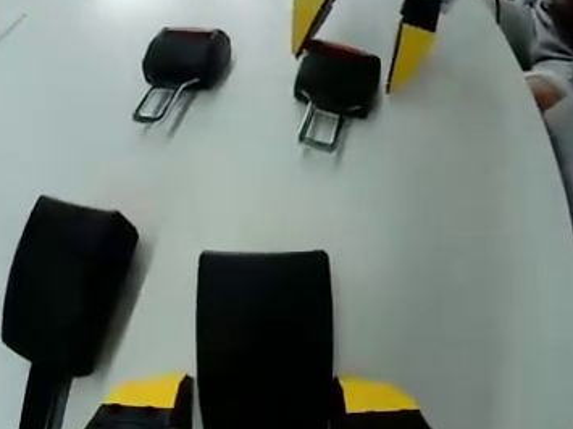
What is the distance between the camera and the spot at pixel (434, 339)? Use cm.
14.3
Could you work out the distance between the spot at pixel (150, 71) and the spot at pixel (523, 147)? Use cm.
26.8
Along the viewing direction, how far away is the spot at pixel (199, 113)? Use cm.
19.3
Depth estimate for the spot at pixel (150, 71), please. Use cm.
19.1
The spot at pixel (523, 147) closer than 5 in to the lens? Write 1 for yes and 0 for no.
0
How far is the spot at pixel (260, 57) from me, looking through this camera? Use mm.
223
